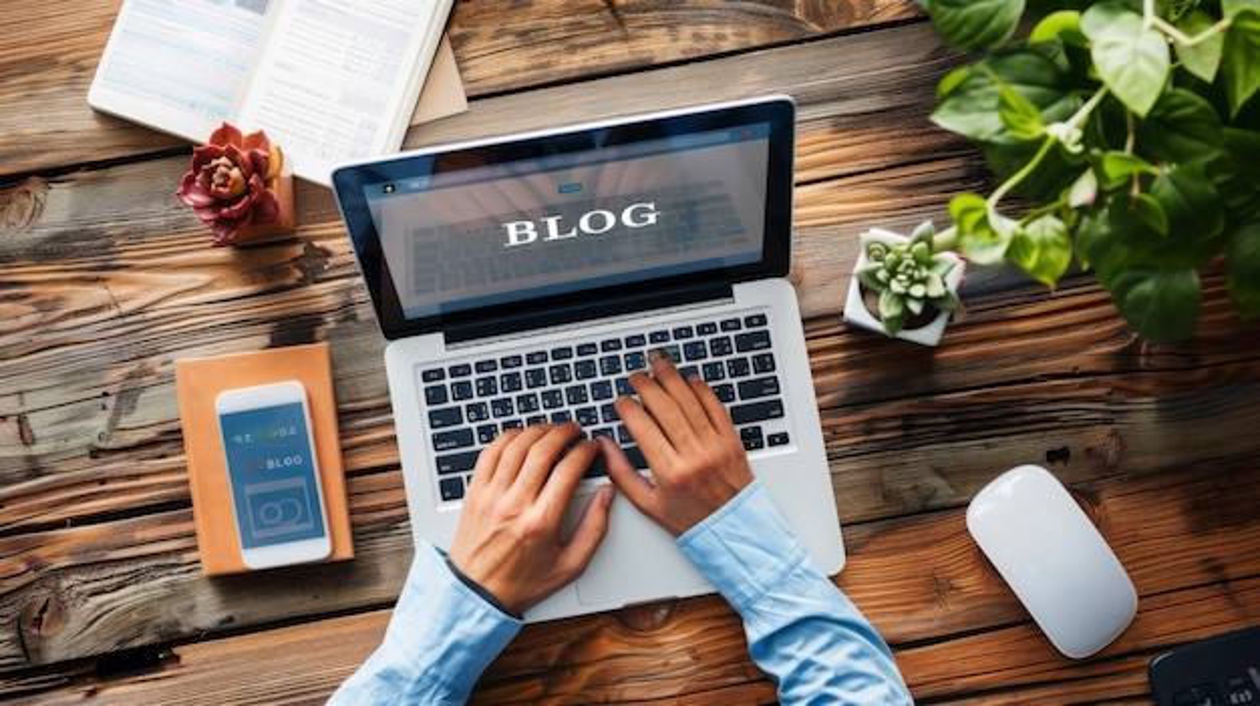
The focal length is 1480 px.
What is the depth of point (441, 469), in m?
1.061
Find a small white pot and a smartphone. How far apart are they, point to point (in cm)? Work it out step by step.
Small white pot: at (870, 320), depth: about 105.9 cm
Smartphone: at (272, 475), depth: about 106.3 cm
Offset in the image plane: about 44.2 cm
Depth offset = 106.3 - 105.9 = 0.4 cm
Total distance = sqrt(offset in the image plane^2 + depth offset^2) = sqrt(44.2^2 + 0.4^2) = 44.2 cm
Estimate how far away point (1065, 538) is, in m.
1.030
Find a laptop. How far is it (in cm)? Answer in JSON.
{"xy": [590, 310], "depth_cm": 105.5}
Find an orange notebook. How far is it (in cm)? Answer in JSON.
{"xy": [212, 447], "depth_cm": 107.6}
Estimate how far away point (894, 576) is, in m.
1.080
